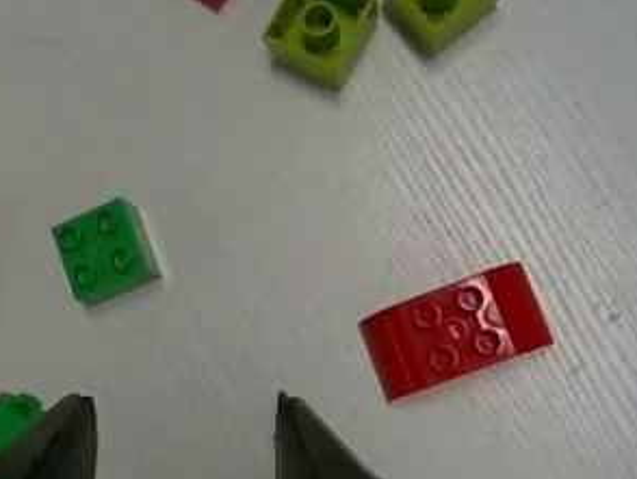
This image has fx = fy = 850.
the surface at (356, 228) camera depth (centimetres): 33.1
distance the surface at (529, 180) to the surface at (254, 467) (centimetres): 14.8
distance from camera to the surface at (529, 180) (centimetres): 32.6
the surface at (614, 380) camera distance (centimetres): 30.9
